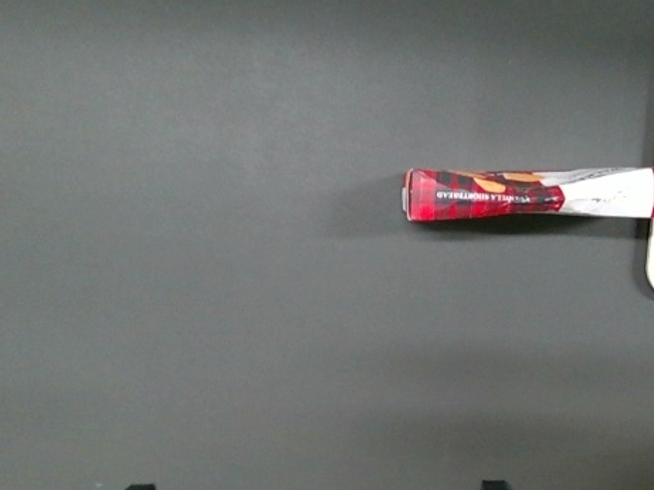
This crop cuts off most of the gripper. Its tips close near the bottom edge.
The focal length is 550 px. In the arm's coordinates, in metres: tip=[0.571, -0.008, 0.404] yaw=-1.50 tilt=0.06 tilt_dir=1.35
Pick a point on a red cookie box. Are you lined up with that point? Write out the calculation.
Red cookie box: at (539, 195)
Where the gripper would land: (365, 305)
Gap right in the image: about 0.139 m
Gap up in the image: about 0.099 m
Image right, in the arm's axes = (cos(yaw), sin(yaw)) = (cos(-1.50), sin(-1.50)) = (0.071, -0.997)
Image up, in the arm's axes = (-sin(yaw), cos(yaw)) = (0.997, 0.071)
Move = gap right * image right + gap up * image up = 0.139 * (0.071, -0.997) + 0.099 * (0.997, 0.071) = (0.109, -0.132) m
New position = tip + move = (0.571, -0.008) + (0.109, -0.132) = (0.680, -0.140) m
Distance to move = sqrt(0.109^2 + (-0.132)^2) = 0.171 m
Lined up (within 0.02 m)? 0.171 >= 0.02, so no
